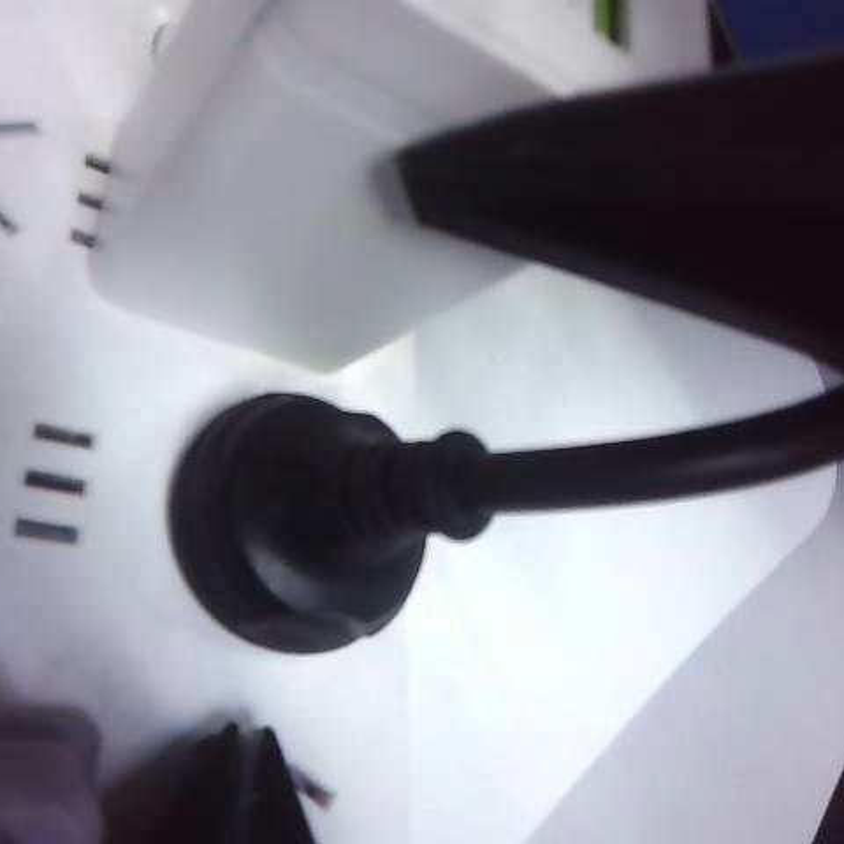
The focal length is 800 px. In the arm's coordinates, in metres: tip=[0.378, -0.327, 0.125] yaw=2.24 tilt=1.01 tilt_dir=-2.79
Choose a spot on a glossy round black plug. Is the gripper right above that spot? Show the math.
Glossy round black plug: at (283, 523)
Going straight down, the gripper lands at: (221, 746)
Error right in the image ≈ 0.001 m
Error up in the image ≈ 0.025 m
Image right, in the arm's axes = (cos(yaw), sin(yaw)) = (cos(2.24), sin(2.24)) = (-0.620, 0.784)
Image up, in the arm's axes = (-sin(yaw), cos(yaw)) = (-0.784, -0.620)
Move = error right * image right + error up * image up = 0.001 * (-0.620, 0.784) + 0.025 * (-0.784, -0.620) = (-0.020, -0.015) m
New position = tip + move = (0.378, -0.327) + (-0.020, -0.015) = (0.358, -0.342) m
Distance to move = sqrt((-0.020)^2 + (-0.015)^2) = 0.025 m
Lined up (within 0.02 m)? 0.025 >= 0.02, so no
